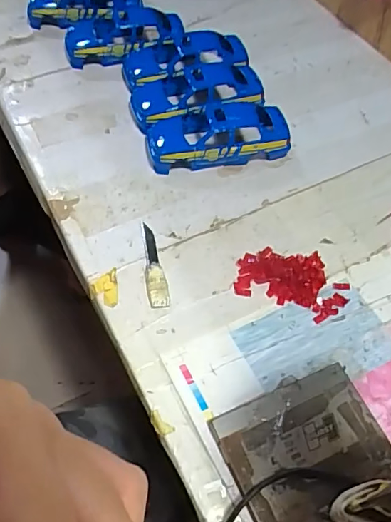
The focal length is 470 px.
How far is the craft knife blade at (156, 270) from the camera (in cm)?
37.4
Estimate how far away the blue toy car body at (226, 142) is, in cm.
43.4
